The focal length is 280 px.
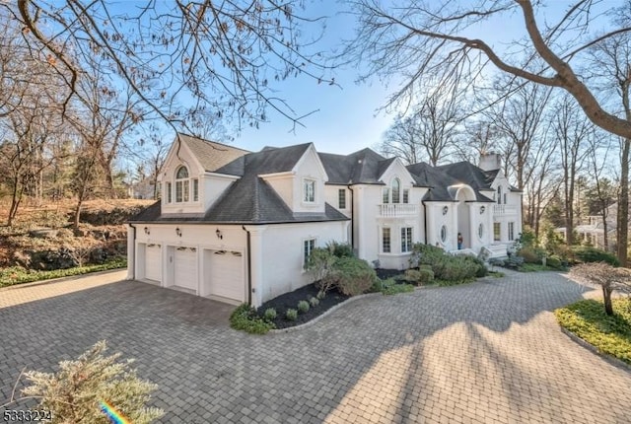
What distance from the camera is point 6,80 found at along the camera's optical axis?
29.8 feet

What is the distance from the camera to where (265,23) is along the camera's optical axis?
4.19 meters

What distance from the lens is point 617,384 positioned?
6.96 meters

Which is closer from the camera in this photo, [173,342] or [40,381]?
[40,381]

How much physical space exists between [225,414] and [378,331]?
565 cm

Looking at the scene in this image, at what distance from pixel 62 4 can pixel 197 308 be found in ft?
34.6

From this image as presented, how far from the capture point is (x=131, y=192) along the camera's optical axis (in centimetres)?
4125

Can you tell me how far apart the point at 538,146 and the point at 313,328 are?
33.5 meters

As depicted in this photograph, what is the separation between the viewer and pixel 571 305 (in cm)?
1237

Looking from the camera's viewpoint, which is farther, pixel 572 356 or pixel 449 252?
pixel 449 252

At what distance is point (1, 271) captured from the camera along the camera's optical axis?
15273 millimetres

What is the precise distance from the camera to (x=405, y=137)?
116 feet

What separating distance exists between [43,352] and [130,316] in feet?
9.25

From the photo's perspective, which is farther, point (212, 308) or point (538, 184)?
point (538, 184)

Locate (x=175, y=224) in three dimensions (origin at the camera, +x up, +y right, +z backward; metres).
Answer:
(-0.61, -6.93, -13.71)

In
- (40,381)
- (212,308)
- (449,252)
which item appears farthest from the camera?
(449,252)

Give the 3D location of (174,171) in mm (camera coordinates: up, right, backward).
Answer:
(2141, -7402, -14438)

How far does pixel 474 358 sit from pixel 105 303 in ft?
47.3

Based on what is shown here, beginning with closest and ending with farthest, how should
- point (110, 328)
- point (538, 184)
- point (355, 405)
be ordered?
point (355, 405) < point (110, 328) < point (538, 184)

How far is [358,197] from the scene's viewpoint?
1886 centimetres

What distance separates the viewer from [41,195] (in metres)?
25.7

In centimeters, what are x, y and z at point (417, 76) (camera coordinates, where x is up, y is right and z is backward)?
(356, 268, -725)

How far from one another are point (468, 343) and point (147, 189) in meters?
55.7
